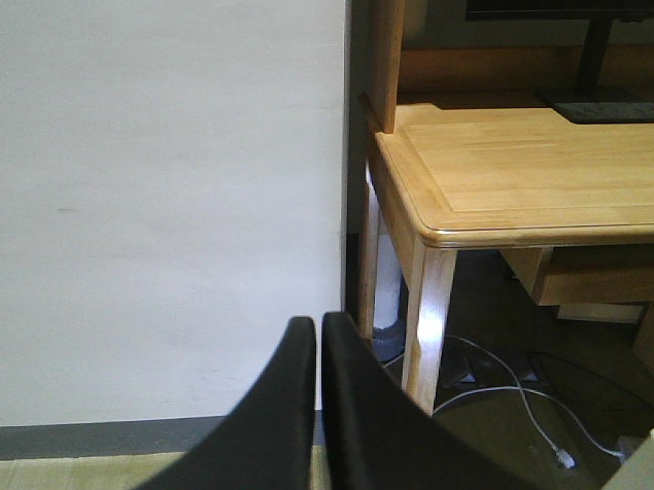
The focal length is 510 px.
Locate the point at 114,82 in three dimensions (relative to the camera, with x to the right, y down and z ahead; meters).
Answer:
(-0.303, -0.232, 0.719)

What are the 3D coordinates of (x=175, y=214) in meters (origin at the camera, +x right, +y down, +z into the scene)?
(-0.249, -0.050, 0.839)

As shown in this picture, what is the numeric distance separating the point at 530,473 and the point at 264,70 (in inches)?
39.41

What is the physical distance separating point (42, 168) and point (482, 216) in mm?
649

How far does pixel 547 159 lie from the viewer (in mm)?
707

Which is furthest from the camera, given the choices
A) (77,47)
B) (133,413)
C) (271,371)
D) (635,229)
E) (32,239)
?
(133,413)

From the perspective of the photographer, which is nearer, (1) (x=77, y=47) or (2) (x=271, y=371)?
(2) (x=271, y=371)

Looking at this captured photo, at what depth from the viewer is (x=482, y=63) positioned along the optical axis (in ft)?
3.17

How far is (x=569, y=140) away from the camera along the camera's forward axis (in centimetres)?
76.3

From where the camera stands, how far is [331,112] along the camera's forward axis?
2.514ft

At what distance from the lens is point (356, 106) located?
97.2 cm

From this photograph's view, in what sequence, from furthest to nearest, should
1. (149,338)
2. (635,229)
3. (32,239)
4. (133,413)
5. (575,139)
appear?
(133,413) > (149,338) > (32,239) > (575,139) > (635,229)

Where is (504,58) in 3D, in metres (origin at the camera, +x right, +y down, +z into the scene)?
(0.336, -0.355, 0.966)

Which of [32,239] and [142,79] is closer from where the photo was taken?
[142,79]

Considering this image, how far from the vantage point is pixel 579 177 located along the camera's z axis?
65.6 cm

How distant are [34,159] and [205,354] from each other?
0.47 metres

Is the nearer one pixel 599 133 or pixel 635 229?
pixel 635 229

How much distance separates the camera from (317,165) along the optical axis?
811 mm

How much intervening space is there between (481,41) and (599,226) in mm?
568

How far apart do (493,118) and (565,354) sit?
863mm

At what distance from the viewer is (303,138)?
78.6cm

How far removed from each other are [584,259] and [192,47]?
22.66 inches

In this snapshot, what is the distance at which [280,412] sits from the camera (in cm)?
7.9
